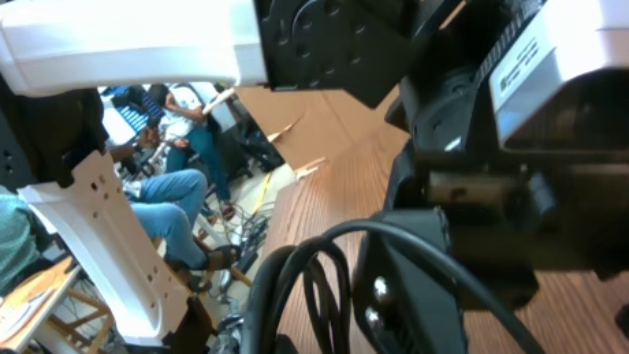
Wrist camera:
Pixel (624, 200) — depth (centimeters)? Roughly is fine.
15 cm.
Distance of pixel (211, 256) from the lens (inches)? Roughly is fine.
86 in.
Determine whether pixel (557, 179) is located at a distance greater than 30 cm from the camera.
No.
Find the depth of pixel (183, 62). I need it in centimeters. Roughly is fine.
24 cm.
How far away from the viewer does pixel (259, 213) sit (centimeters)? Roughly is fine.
307 cm.
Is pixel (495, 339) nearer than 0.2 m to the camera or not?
No.
